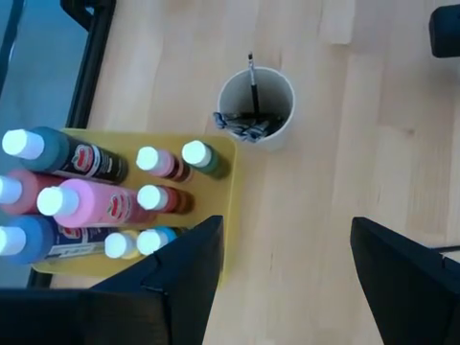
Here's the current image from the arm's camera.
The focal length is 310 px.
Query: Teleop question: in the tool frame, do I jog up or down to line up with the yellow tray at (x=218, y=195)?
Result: down
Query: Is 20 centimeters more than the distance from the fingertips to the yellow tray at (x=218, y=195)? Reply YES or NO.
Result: NO
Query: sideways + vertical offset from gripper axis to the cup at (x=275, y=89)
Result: right by 0.9 centimeters / up by 2.7 centimeters
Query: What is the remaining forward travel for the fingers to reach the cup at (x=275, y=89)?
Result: 26.5 centimeters
